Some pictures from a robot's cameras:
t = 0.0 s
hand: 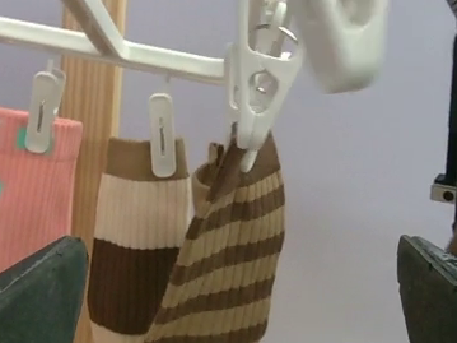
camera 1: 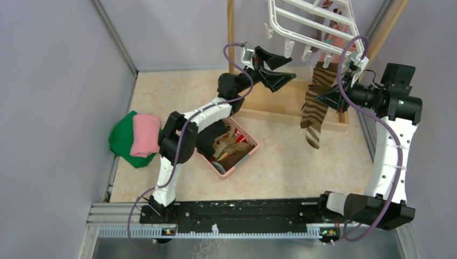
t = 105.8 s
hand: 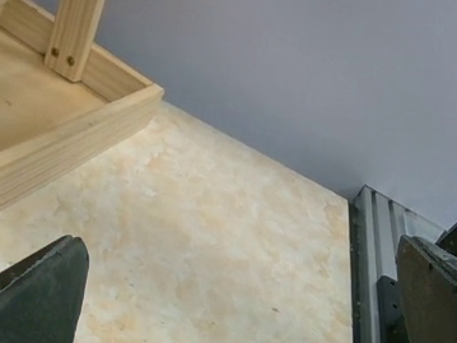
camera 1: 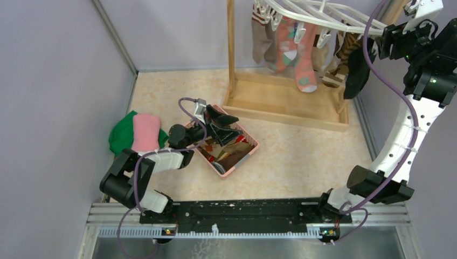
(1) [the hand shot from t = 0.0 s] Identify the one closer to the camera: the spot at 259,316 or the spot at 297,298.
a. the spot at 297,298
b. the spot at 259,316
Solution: b
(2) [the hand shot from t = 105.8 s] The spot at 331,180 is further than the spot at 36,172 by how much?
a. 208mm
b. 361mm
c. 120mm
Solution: b
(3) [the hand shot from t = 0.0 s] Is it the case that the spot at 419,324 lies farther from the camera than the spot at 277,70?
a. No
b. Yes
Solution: a
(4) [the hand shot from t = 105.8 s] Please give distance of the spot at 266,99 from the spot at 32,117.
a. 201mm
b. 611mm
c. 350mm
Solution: c
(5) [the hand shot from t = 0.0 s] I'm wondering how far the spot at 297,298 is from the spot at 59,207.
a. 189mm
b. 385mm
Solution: b
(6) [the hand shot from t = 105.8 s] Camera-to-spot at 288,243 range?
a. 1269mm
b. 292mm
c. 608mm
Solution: c
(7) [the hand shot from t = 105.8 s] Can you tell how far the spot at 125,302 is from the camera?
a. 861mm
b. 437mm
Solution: b
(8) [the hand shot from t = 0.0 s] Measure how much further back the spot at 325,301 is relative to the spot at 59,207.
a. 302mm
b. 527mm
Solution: a
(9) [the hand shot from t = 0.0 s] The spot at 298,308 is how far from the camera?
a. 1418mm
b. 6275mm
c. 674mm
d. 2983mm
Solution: c
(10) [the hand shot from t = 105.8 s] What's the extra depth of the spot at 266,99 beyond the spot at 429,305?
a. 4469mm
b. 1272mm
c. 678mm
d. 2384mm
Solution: c
